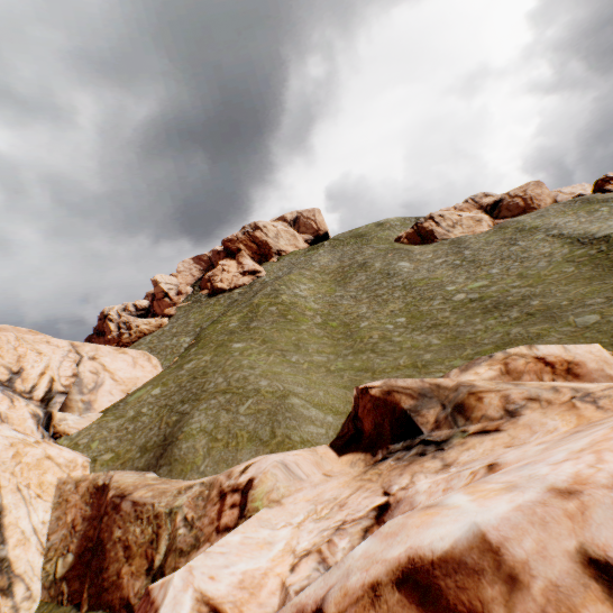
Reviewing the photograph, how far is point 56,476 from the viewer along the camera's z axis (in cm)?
1784

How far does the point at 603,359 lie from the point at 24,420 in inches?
1132

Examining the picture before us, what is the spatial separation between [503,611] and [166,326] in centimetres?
6886

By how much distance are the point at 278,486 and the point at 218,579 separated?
4.62 m

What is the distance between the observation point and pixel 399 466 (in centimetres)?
1038

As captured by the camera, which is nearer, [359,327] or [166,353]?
[359,327]

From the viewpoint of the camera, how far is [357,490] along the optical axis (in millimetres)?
10352

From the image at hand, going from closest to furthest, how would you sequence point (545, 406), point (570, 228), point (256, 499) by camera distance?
1. point (545, 406)
2. point (256, 499)
3. point (570, 228)

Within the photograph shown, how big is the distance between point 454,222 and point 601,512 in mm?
64476

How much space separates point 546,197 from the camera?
177 ft

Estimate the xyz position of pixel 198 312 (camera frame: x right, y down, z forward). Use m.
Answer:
(-20.00, 1.12, 67.82)

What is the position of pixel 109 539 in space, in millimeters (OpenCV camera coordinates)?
(-6816, 8089, 12934)

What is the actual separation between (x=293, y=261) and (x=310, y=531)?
225ft

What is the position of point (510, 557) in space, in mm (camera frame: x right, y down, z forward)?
(1486, 1826, 2570)

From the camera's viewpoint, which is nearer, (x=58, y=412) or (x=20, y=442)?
(x=20, y=442)

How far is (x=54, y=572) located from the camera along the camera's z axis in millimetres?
13939

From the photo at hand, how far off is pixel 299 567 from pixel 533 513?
6.00m

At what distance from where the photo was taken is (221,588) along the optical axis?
22.1 ft

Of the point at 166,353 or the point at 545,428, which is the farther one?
the point at 166,353

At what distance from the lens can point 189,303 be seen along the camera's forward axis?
7480 centimetres

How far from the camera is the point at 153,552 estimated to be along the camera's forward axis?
1201cm

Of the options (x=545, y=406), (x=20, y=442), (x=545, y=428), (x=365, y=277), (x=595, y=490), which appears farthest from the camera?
(x=365, y=277)

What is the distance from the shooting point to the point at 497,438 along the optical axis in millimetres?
9318
